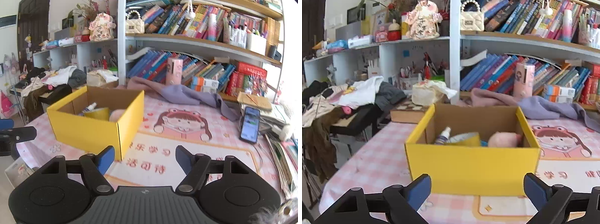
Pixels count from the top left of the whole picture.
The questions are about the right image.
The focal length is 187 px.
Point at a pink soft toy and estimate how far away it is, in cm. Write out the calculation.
Location: (504, 140)
Edge pixels: (488, 139), (520, 140)
Apparent size = √((520 − 488)² + (140 − 139)²) = 32 px
Physical size ≈ 7.4 cm
Distance from the camera = focal length × physical size / apparent size = 187 × 7.4 / 32 = 43.2 cm
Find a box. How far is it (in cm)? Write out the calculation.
Location: (475, 169)
Edge pixels: (404, 147), (539, 153)
Apparent size = √((539 − 404)² + (153 − 147)²) = 135 px
Physical size ≈ 23.4 cm
Distance from the camera = focal length × physical size / apparent size = 187 × 23.4 / 135 = 32.4 cm
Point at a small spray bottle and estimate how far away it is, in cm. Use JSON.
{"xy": [443, 136], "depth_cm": 47.7}
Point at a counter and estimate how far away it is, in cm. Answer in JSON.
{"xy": [378, 159], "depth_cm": 44.2}
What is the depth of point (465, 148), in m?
0.305
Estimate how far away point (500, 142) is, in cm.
41.8
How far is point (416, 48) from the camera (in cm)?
100.2
